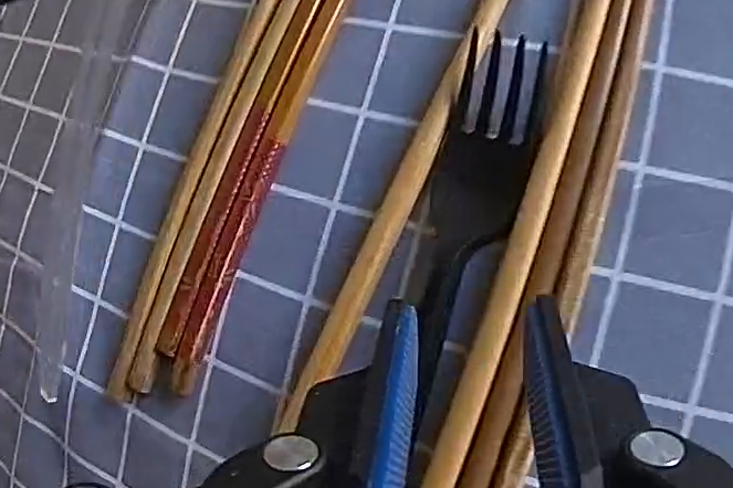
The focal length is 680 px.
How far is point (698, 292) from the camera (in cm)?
15.5
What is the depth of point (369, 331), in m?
0.174
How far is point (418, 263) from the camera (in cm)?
17.6
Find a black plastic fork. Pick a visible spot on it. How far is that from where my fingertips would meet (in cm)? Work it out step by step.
Where the fingertips would meet: at (465, 347), depth ~ 12.9 cm
Black plastic fork: at (480, 171), depth ~ 17.7 cm
Forward = object depth - fingertip depth = 17.7 - 12.9 = 4.8 cm
Right of the fingertips ~ 0.4 cm
Down from the fingertips ~ -3.3 cm
Distance = sqrt(forward**2 + right**2 + down**2) = sqrt(4.8**2 + 0.4**2 + (-3.3)**2) = 5.8 cm
